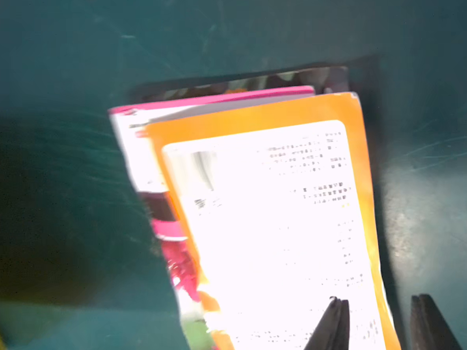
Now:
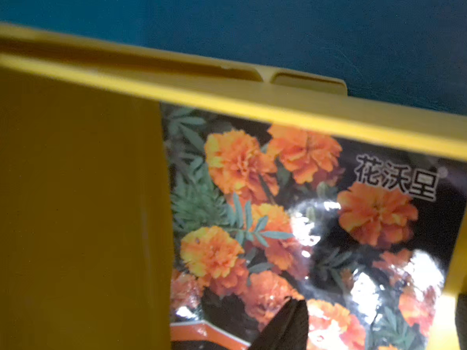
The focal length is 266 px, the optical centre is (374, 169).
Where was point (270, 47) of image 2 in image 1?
out of view
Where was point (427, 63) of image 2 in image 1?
out of view
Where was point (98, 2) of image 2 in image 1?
out of view
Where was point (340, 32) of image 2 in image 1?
out of view
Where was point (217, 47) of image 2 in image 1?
out of view
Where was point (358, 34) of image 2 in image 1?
out of view
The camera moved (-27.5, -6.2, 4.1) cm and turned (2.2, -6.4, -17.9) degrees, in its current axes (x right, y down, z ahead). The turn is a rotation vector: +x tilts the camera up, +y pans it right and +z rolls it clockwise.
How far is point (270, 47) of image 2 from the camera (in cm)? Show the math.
Same point in image 1: out of view, so can't triangulate
Estimated depth ≈ 18.6 cm
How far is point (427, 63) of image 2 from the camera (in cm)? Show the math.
Same point in image 1: out of view, so can't triangulate
Estimated depth ≈ 15.5 cm
